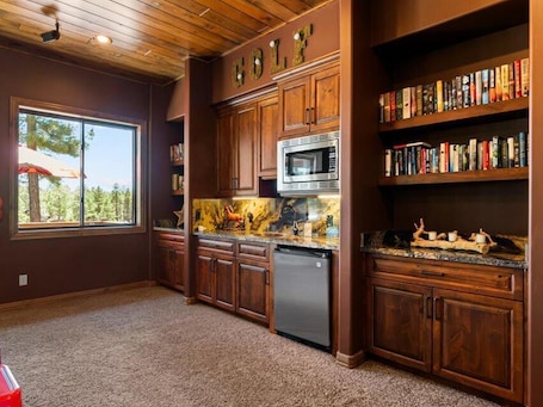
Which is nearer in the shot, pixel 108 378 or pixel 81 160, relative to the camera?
pixel 108 378

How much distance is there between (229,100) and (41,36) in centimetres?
213

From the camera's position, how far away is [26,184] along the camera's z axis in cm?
433

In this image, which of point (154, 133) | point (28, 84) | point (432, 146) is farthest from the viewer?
point (154, 133)

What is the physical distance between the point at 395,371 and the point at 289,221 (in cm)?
193

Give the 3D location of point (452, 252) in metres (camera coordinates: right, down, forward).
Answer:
(1.19, 0.32, 2.39)

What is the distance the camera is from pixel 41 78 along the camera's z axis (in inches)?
172

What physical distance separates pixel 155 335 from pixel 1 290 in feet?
7.03

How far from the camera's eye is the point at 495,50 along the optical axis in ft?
8.81

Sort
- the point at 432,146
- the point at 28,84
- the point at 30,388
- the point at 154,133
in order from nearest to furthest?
the point at 30,388, the point at 432,146, the point at 28,84, the point at 154,133

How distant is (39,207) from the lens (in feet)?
14.5

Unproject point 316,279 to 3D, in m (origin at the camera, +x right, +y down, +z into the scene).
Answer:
(0.37, 0.63, 2.96)

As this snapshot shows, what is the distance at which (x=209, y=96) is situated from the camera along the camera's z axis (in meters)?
4.62

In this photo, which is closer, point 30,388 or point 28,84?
point 30,388

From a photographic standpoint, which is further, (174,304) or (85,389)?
(174,304)

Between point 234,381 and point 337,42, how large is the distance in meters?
2.77

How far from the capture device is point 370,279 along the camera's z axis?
2.73m

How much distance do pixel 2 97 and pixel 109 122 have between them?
1.23 metres

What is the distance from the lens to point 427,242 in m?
2.63

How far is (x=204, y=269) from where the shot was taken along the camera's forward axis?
423cm

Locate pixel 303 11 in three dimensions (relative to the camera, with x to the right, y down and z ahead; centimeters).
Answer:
(29, -174, 336)

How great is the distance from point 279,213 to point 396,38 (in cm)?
213

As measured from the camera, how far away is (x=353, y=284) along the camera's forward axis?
8.90 feet
